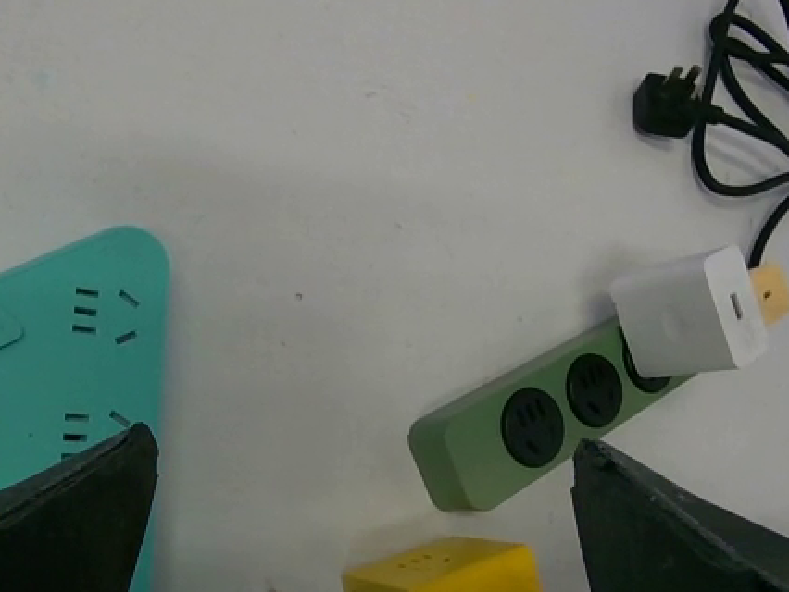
If the black plug seen at column 667, row 110 drifted to the right in the image, would it gain clearance from the power strip seen at column 488, row 444? -> Yes
To slide the power strip seen at column 488, row 444 toward the black plug seen at column 667, row 110, which way do I push it, right or left, from the camera's view? -> Right
Picture a shutter sliding up over the image from the bottom. Which gets covered first: the power strip seen at column 488, row 444 or the black plug seen at column 667, row 110? -> The power strip
